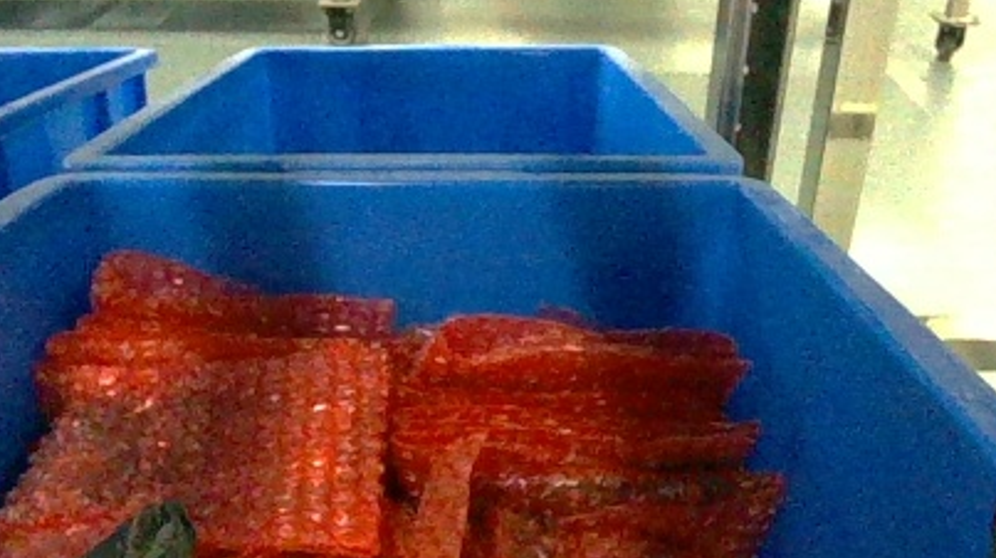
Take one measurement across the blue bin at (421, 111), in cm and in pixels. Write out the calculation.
Actual size ≈ 34.4 cm
Edge pixels: (151, 111), (688, 111)
Size in pixels = 688 - 151 = 537 px
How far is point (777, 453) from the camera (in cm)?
38.6
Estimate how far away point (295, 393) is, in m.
0.39
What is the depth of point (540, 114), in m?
0.95
